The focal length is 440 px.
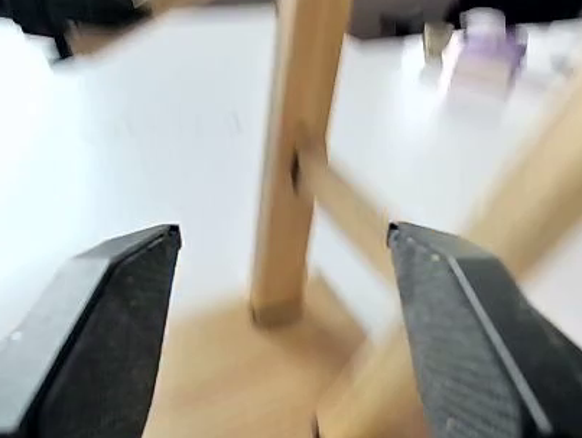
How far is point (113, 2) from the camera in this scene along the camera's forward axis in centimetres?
29.0

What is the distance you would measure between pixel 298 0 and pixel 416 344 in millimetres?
165

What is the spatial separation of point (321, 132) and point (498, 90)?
600 mm

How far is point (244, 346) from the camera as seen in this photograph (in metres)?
0.267

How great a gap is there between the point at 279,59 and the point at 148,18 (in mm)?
138

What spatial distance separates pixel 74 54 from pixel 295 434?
0.945 ft

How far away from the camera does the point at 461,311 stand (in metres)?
0.066

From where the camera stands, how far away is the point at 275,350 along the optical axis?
0.266 metres

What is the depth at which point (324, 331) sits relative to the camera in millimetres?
279

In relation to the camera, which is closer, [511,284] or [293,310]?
[511,284]

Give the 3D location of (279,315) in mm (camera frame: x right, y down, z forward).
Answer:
(-7, 62, 280)

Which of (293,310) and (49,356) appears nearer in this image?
(49,356)

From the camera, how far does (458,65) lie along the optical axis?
72.1 centimetres

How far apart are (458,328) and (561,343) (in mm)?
14

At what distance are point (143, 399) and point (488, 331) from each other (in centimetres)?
6.2

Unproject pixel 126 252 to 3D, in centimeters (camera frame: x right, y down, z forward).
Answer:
(-3.0, 0.6, 8.0)

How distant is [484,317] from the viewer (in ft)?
0.203

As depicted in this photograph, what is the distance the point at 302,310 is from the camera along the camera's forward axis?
28.9cm

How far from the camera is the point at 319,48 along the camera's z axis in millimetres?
209

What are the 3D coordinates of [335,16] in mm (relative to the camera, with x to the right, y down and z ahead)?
(21, -95, 204)
